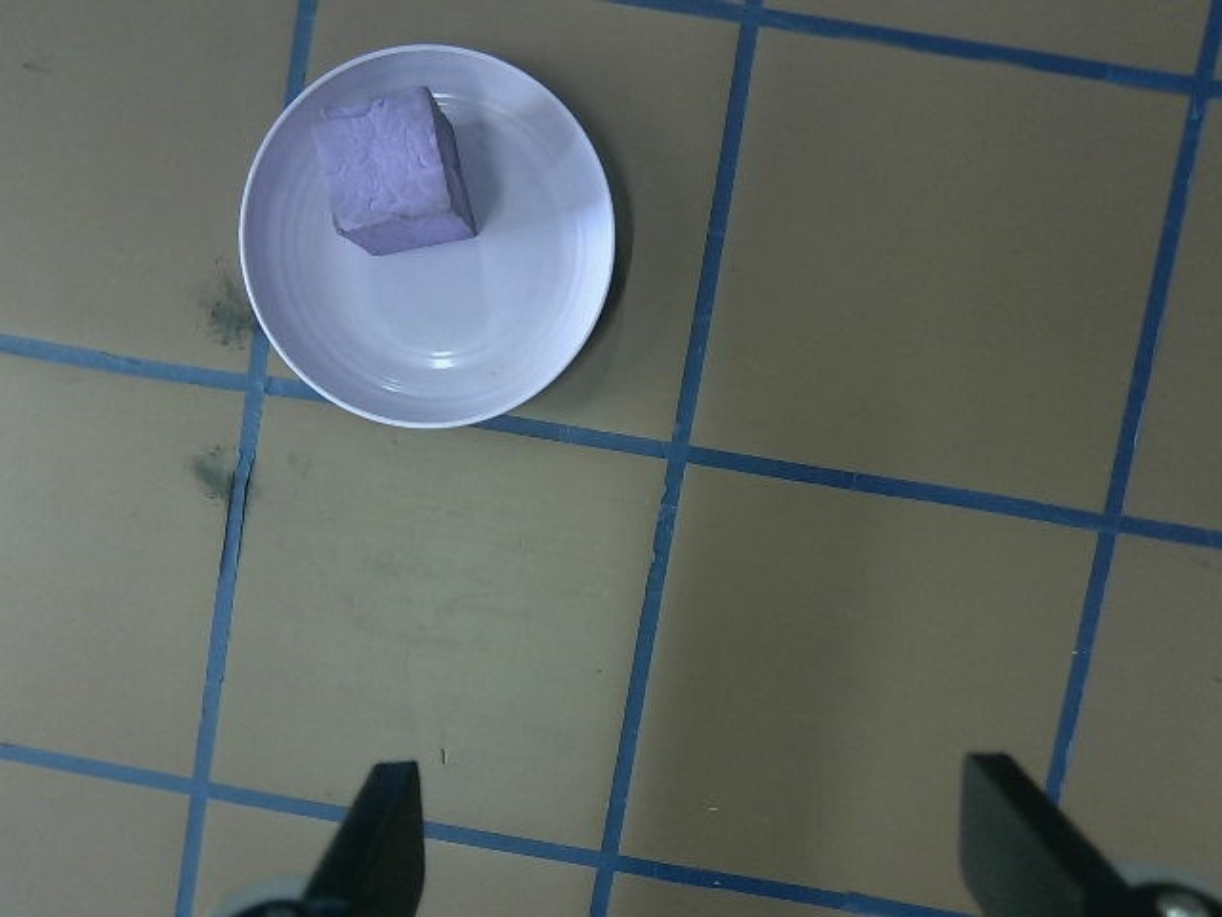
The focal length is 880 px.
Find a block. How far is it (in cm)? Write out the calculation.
Location: (388, 151)
Endpoints: (375, 100), (410, 249)
Apparent span = √((410 - 375)² + (249 - 100)²) = 153 px
True span ≈ 7.6 cm
Depth = focal length · true span / apparent span = 880 · 7.6 / 153 = 43.7 cm
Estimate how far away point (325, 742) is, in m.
0.511
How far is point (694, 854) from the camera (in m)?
0.507
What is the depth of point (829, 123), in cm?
48.0
